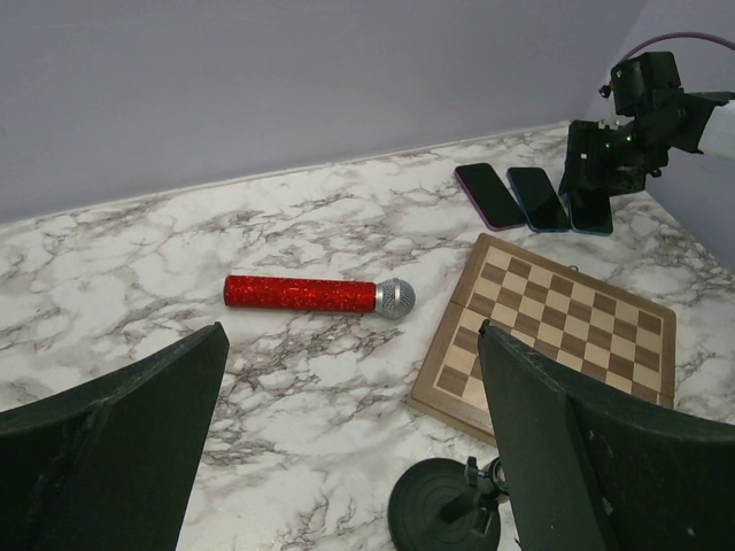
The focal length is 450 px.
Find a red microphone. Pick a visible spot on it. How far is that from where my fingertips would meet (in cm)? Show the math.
Where the fingertips would meet: pixel (351, 337), depth: about 14.9 cm
Red microphone: pixel (392, 297), depth: about 54.5 cm
Forward = object depth - fingertip depth = 54.5 - 14.9 = 39.6 cm
Right of the fingertips: about 3.2 cm
Down from the fingertips: about 0.2 cm
Distance = sqrt(forward^2 + right^2 + down^2) = sqrt(39.6^2 + 3.2^2 + 0.2^2) = 39.7 cm
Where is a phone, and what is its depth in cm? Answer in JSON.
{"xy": [480, 183], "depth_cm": 75.4}
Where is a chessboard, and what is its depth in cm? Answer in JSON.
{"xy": [603, 332], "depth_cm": 57.9}
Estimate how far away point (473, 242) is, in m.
0.681
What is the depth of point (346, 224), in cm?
67.2
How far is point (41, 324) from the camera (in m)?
0.520
